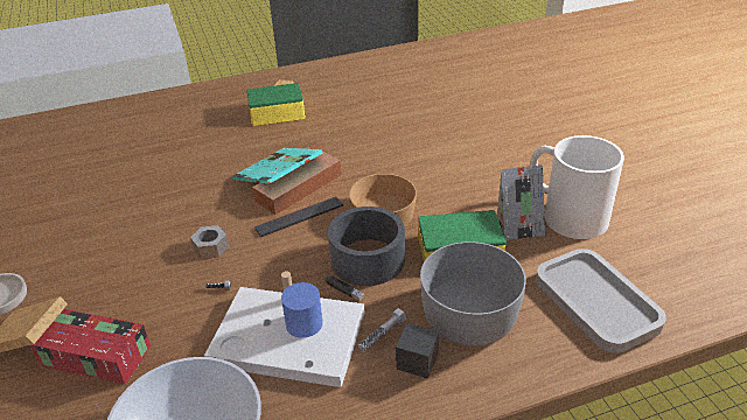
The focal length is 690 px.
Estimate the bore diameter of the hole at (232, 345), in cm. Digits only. 3
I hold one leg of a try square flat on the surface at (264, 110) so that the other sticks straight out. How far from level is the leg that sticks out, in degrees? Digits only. 2
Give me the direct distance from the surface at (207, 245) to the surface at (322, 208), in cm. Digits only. 16
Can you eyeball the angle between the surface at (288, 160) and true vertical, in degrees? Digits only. 70
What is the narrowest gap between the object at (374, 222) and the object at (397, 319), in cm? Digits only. 5
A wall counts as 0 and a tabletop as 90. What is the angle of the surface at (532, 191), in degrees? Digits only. 24
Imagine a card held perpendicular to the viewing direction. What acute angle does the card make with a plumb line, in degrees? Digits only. 38
